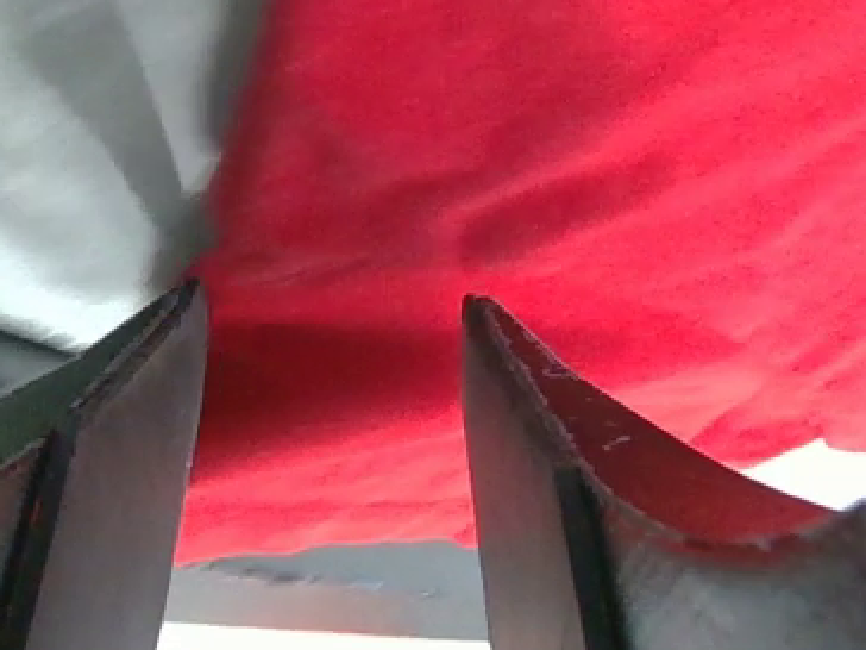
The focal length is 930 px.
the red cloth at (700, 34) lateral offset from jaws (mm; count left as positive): -50
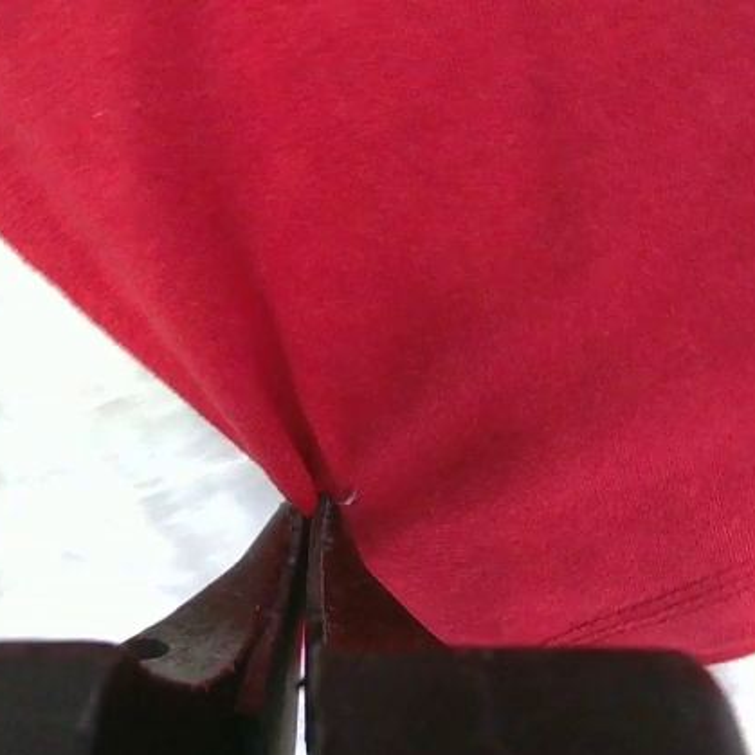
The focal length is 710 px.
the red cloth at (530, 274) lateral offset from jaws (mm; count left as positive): -37
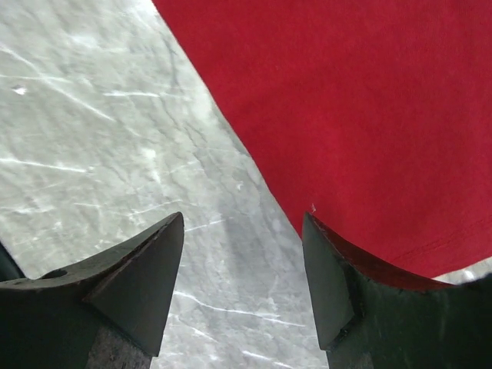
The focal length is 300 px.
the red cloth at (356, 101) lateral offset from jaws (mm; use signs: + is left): -61
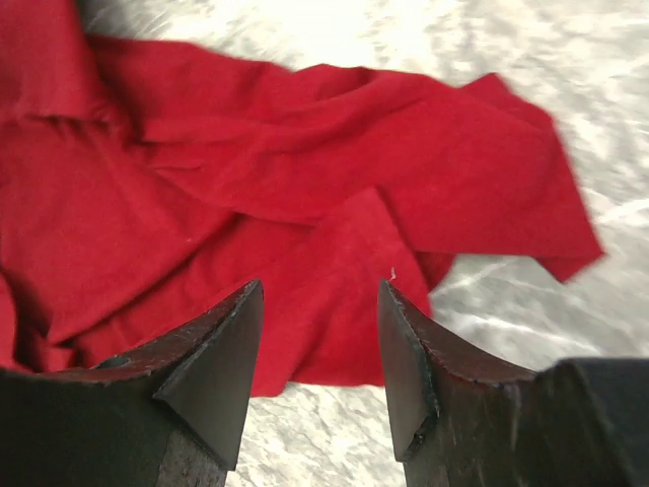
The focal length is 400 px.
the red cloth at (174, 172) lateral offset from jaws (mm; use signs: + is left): 105
